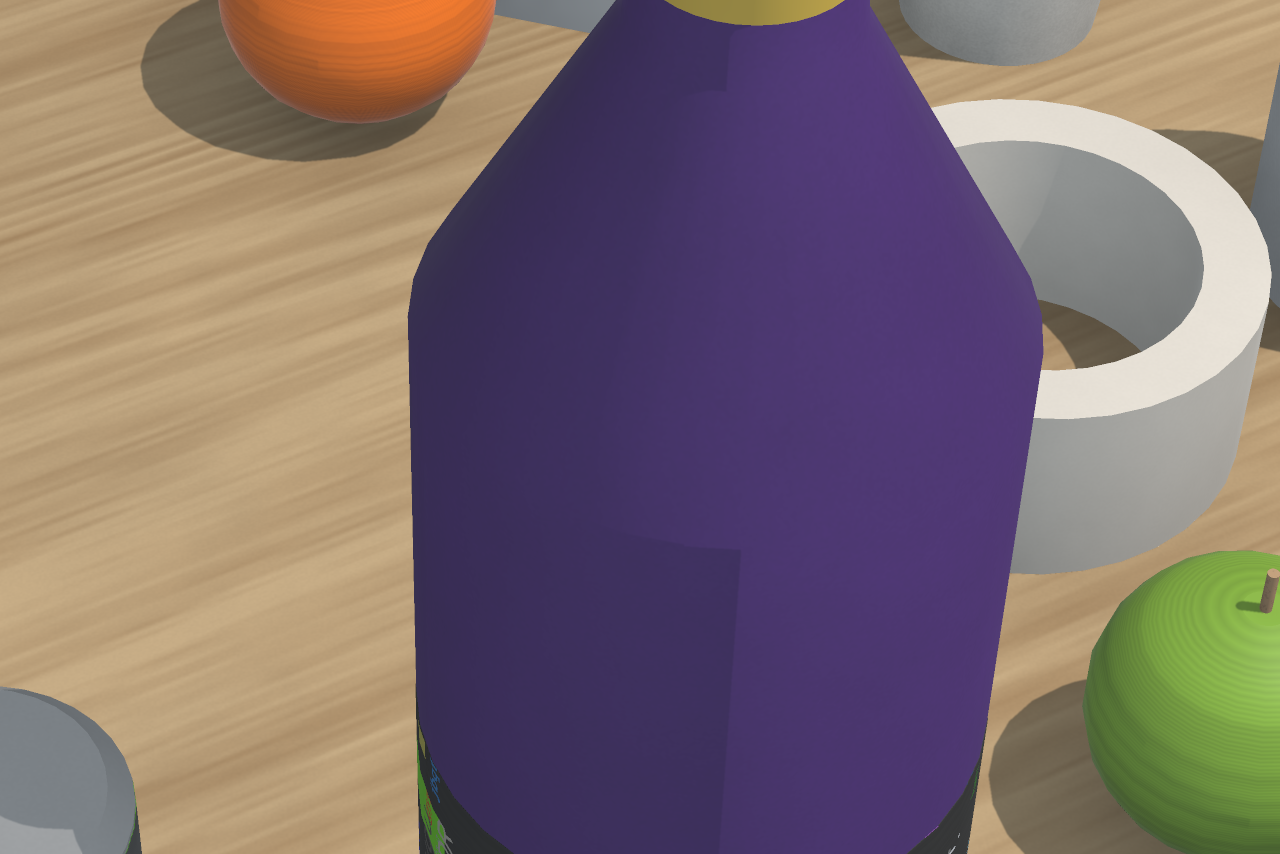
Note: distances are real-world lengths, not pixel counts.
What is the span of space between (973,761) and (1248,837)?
17.5cm

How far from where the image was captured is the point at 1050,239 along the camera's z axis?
0.819 meters

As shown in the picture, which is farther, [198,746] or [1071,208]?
[1071,208]

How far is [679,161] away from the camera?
439 millimetres

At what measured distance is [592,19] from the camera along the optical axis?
897 millimetres

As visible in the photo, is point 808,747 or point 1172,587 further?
point 1172,587

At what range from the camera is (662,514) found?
1.484ft

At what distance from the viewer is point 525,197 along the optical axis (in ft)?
1.501

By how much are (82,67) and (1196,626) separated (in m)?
0.346

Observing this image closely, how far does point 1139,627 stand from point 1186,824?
1.56 inches

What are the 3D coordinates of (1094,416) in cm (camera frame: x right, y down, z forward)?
(9.6, -0.2, 73.6)

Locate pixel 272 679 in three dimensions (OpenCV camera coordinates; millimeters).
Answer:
(-78, 54, 741)

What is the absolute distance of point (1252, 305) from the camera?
76.2cm

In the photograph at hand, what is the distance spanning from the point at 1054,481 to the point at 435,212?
0.598 feet

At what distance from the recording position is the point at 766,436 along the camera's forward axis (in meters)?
0.449

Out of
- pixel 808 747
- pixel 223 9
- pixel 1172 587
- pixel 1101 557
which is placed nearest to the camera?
pixel 808 747

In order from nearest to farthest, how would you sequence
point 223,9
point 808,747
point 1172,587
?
point 808,747 < point 1172,587 < point 223,9

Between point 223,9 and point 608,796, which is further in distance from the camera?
point 223,9

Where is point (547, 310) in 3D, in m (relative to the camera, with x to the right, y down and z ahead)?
(-0.012, -0.015, 0.453)

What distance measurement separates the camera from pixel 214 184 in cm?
85.3

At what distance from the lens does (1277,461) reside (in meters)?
0.796

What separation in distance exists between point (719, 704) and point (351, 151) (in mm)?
412

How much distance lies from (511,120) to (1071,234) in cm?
14.9
